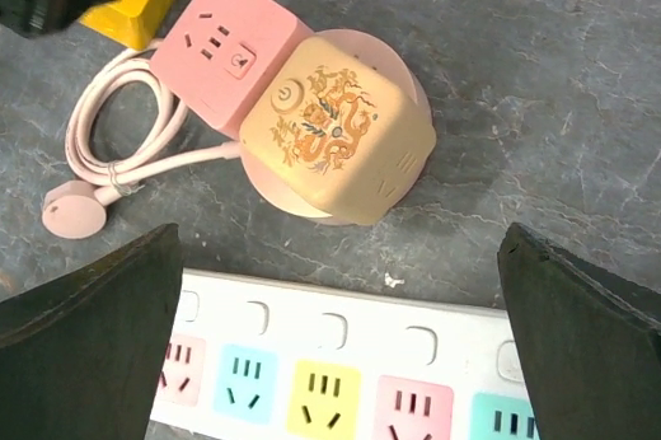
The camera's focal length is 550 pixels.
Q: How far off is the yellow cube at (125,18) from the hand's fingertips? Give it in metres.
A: 0.235 m, roughly.
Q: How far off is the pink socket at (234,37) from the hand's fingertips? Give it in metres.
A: 0.126 m, roughly.
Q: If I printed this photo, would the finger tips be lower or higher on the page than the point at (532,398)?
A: The finger tips are higher in the photo.
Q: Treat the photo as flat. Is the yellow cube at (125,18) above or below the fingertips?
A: The yellow cube at (125,18) appears above the fingertips in the photo.
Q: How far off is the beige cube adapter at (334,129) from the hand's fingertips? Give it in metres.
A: 0.069 m, roughly.
